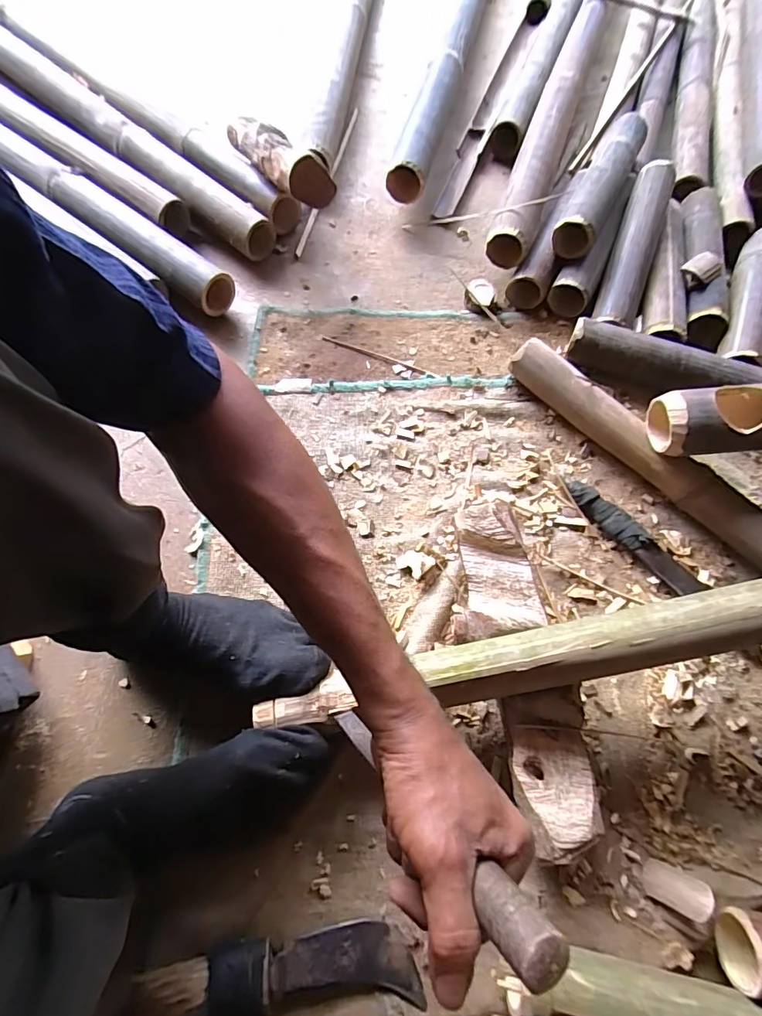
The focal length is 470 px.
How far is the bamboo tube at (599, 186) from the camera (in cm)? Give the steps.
Edges: (638, 113), (561, 259)
True size ≈ 24.4 cm
Size in pixels = √((638 - 561)² + (259 - 113)²) = 165 px
Distance from the camera = focal length × true size / size in pixels = 470 × 24.4 / 165 = 69.5 cm
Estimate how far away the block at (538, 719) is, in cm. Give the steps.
Edges: (459, 510), (584, 853)
True size ≈ 37.5 cm
Size in pixels = √((584 - 459)² + (853 - 510)²) = 365 px
Distance from the camera = focal length × true size / size in pixels = 470 × 37.5 / 365 = 48.3 cm
